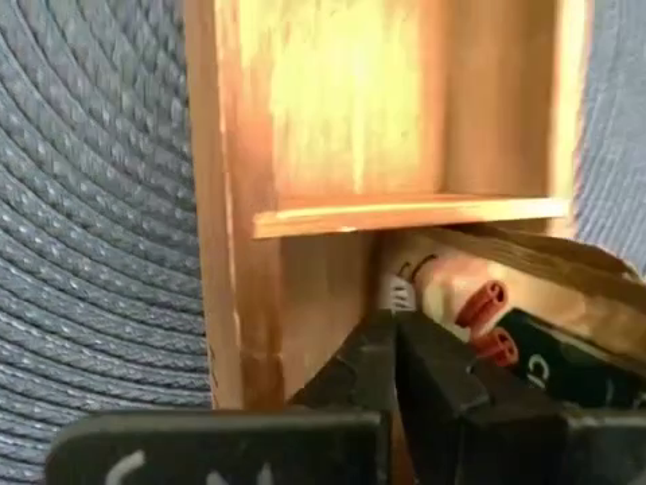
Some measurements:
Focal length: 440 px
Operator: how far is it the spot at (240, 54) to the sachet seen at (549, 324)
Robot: 72 mm.
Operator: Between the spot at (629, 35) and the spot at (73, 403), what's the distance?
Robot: 225 mm.
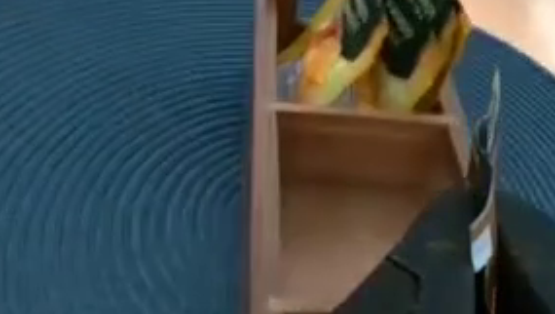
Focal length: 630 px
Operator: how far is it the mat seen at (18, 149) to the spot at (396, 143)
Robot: 143 mm.
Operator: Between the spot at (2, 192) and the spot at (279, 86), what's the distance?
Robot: 104 mm.
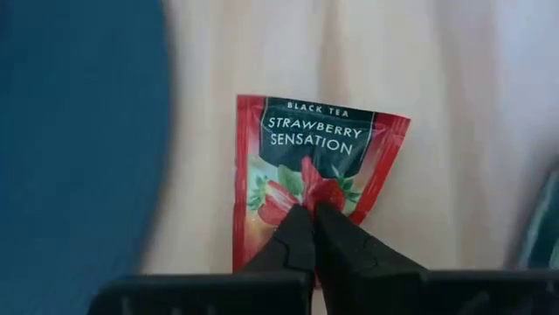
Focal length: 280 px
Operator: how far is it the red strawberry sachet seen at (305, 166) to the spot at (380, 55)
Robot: 57 mm.
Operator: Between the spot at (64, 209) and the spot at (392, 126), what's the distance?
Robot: 144 mm.
